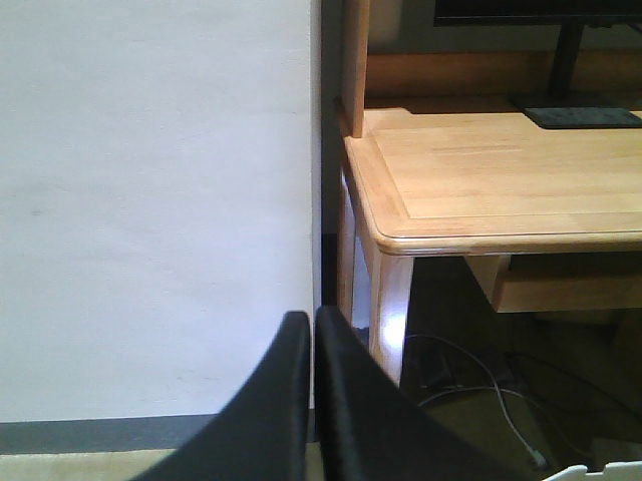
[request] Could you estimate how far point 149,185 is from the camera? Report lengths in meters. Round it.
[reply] It's 0.80 meters away.
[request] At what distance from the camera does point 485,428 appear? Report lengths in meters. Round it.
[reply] Around 1.18 meters.
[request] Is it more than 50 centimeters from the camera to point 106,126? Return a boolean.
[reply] True
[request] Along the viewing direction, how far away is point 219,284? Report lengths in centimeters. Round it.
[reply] I'd say 90 centimeters.
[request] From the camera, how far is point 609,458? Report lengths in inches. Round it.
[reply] Depth: 43 inches.
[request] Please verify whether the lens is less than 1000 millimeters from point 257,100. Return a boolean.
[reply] True
